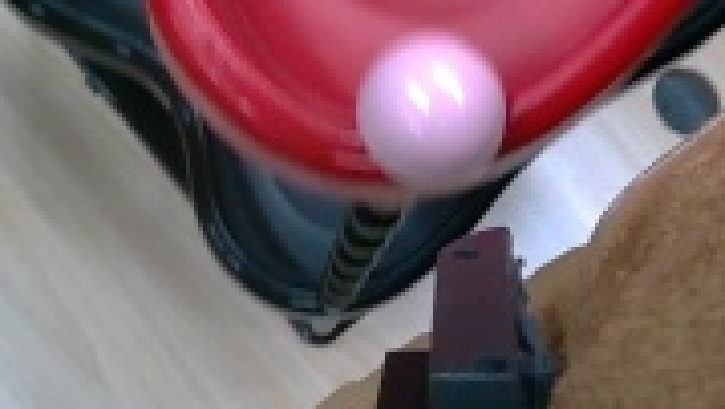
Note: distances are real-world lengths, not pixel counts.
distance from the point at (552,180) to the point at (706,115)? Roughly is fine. 12 centimeters
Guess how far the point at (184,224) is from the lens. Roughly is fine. 52 centimeters
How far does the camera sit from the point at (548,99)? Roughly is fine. 19 centimeters
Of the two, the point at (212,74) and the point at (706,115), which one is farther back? the point at (706,115)
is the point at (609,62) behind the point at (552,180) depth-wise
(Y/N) N
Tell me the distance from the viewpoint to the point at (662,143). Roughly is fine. 56 centimeters
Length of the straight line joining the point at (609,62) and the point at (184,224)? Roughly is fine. 36 centimeters
